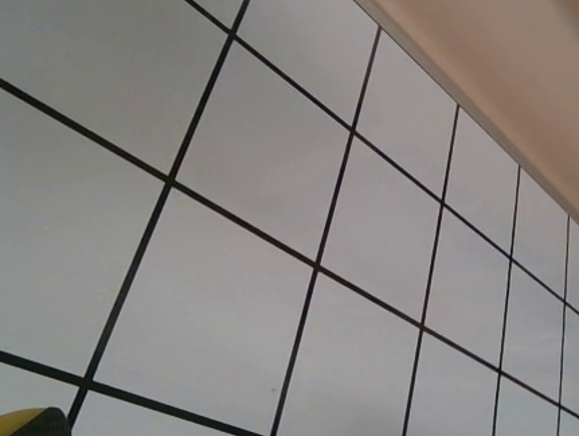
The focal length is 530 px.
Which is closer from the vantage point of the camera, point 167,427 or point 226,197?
point 167,427

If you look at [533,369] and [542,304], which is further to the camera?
[542,304]

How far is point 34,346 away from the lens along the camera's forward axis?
214 mm

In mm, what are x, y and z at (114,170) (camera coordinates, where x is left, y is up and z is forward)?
(80, 22, 250)

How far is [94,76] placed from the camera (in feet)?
0.834

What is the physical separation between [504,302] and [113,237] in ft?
1.062

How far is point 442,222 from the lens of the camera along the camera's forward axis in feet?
1.305

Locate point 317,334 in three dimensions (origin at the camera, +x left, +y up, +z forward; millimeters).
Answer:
(-16, -67, 302)

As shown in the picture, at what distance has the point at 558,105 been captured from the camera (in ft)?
1.528

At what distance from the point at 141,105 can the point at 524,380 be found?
0.366 m

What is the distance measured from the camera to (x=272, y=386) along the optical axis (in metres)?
0.276

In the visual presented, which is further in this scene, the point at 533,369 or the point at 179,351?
the point at 533,369

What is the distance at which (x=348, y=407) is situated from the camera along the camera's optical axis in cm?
30.5

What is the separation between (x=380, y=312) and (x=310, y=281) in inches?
2.37

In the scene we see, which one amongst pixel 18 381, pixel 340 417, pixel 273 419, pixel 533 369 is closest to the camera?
pixel 18 381

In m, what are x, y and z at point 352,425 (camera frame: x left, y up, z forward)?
(-0.037, -0.122, 0.304)

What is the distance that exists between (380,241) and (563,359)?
0.257m

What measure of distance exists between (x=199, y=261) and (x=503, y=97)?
342 mm

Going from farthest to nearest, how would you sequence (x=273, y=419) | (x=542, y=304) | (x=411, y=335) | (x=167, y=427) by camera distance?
(x=542, y=304) > (x=411, y=335) > (x=273, y=419) > (x=167, y=427)

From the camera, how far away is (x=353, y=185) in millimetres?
347

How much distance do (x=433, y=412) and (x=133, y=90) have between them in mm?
272

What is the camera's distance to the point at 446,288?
0.385 meters

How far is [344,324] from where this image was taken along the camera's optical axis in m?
0.316
